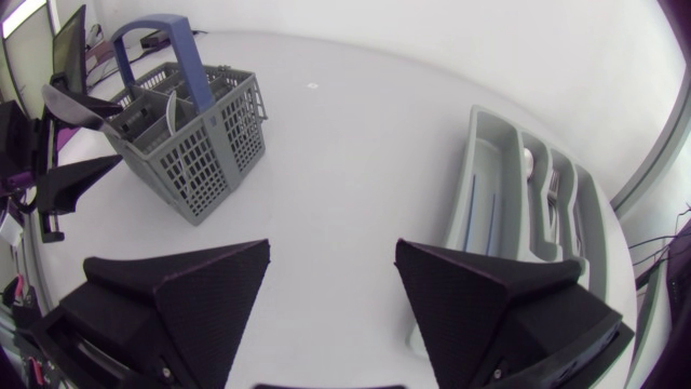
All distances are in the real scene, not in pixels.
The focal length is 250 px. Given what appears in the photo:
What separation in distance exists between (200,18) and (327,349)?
1.18 meters

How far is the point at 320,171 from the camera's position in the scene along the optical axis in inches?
12.23

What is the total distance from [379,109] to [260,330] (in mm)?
367

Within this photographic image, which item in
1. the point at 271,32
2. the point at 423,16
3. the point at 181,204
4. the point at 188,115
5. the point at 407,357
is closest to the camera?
the point at 407,357

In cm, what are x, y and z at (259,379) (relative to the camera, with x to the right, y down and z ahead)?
(-6.6, 17.3, 15.5)

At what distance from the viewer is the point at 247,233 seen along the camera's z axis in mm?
250

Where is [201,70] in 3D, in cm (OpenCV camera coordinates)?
(-11.8, -9.8, 17.6)

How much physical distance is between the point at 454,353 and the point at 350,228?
0.20m

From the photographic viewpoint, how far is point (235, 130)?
25.0cm

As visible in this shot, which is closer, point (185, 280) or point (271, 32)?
point (185, 280)

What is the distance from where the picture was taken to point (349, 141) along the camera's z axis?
0.35m

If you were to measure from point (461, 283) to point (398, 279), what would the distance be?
179 millimetres

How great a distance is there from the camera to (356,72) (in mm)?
498

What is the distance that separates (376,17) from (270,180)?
0.53m

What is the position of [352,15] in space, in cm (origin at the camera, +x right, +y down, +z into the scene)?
(4.6, -45.4, 56.0)

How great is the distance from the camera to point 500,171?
32.0 centimetres

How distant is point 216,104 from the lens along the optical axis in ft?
0.67

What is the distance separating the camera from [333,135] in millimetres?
355

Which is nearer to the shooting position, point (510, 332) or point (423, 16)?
point (510, 332)

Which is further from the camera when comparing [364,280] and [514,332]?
[364,280]

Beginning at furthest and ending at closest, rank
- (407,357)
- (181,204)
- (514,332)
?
(181,204)
(407,357)
(514,332)

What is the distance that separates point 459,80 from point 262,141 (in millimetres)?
500

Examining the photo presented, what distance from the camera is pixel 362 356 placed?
17.5cm
